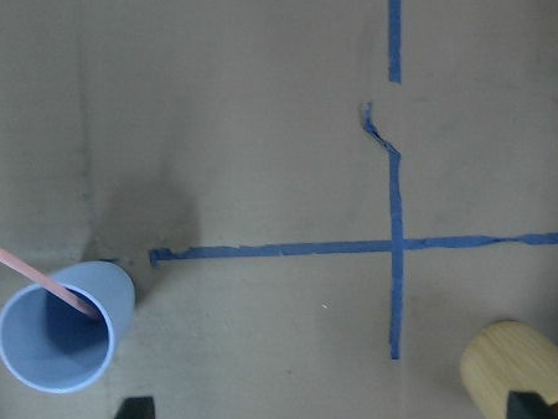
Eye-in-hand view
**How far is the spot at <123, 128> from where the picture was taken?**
Maybe 0.466 m.

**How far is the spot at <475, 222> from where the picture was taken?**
Maybe 0.472 m.

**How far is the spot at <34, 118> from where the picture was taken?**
Maybe 0.467 m.

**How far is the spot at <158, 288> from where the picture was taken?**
Maybe 0.489 m.

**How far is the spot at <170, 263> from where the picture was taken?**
Maybe 0.485 m.

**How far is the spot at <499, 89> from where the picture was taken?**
Maybe 0.453 m.

